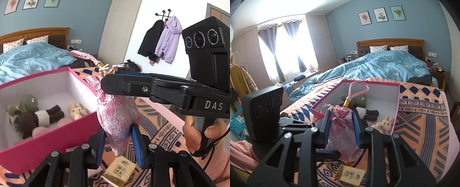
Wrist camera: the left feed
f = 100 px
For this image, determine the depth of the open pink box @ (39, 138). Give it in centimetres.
roughly 12.2 cm

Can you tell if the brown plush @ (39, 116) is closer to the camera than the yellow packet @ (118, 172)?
nope

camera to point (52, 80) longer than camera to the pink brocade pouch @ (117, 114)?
yep

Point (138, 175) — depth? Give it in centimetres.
roughly 19.3 cm

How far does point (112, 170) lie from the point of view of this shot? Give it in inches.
roughly 7.0 in

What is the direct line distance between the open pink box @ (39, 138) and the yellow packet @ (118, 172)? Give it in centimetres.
roughly 17.1 cm

